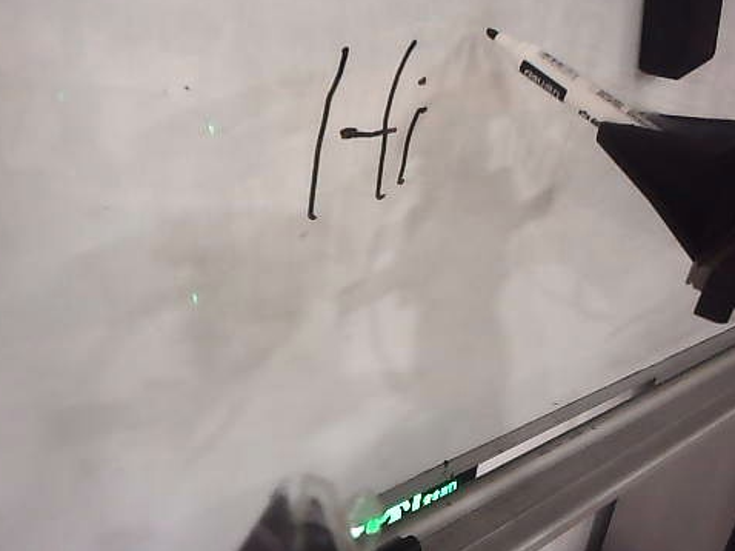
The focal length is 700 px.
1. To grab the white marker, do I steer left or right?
Right.
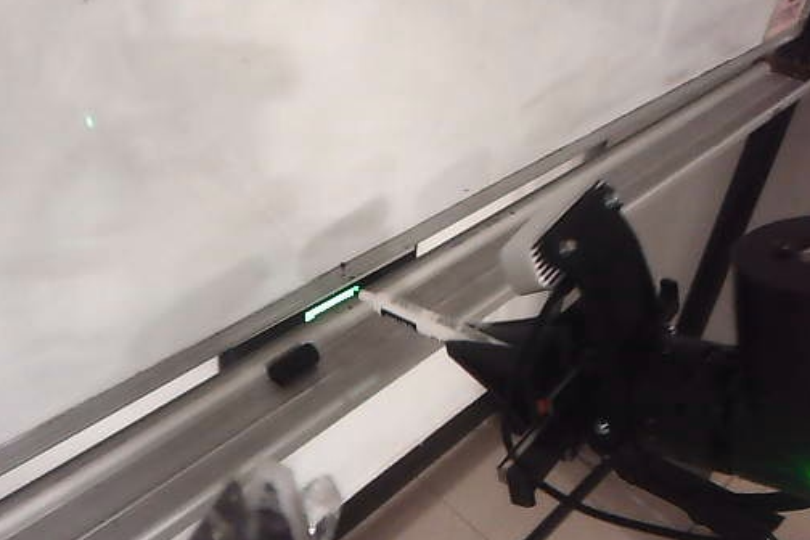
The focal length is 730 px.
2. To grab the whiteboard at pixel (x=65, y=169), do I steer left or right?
Left.
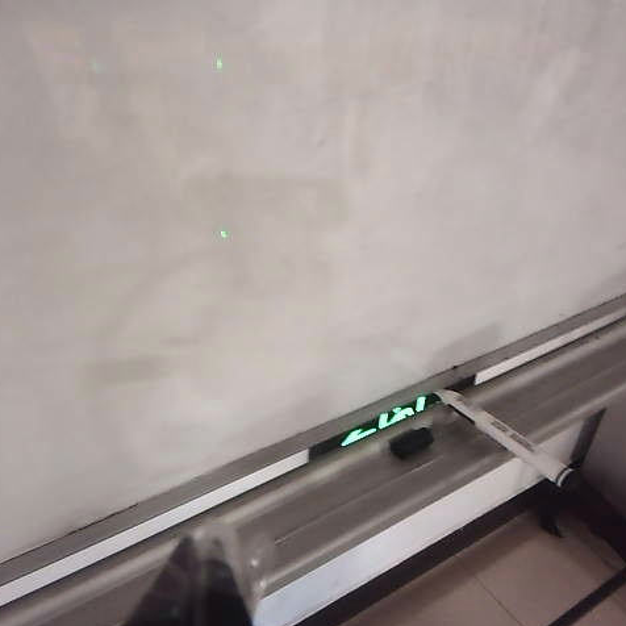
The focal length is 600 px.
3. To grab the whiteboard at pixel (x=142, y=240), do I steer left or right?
Left.
